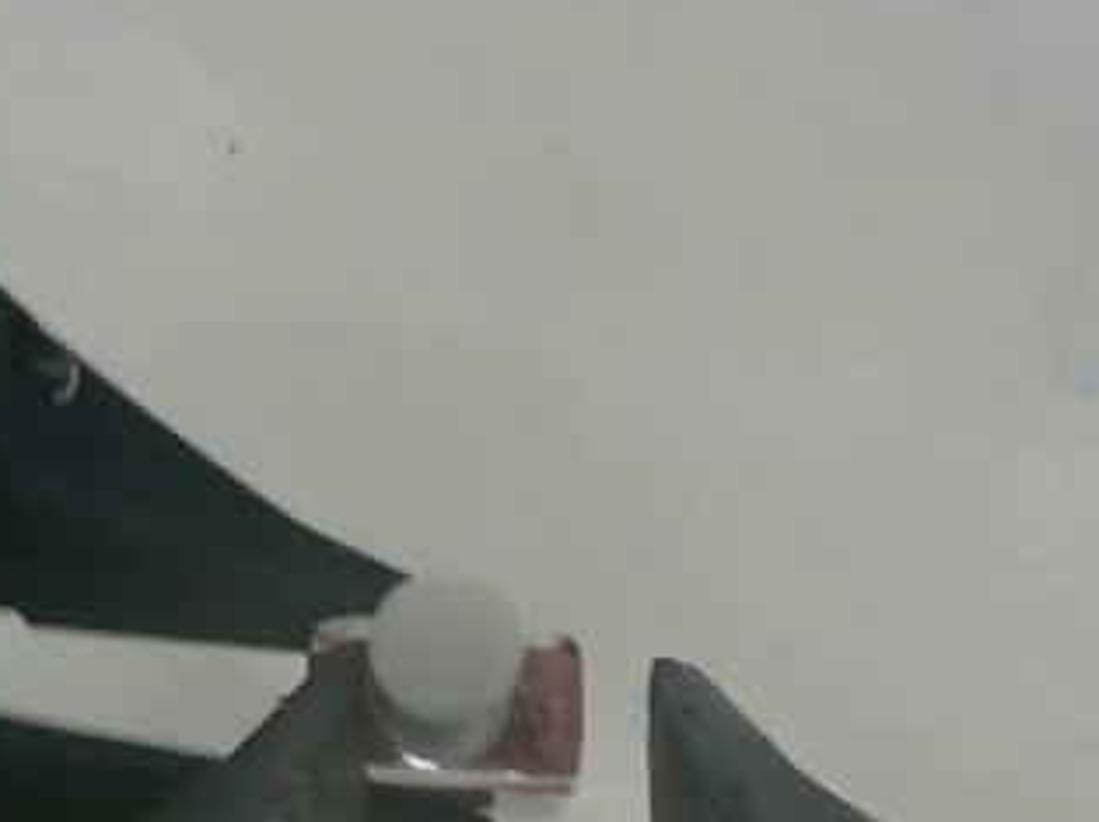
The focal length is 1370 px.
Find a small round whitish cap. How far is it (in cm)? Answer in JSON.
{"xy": [449, 641], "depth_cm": 14.0}
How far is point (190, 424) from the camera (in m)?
0.48
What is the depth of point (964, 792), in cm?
42.6
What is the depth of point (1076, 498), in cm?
45.2
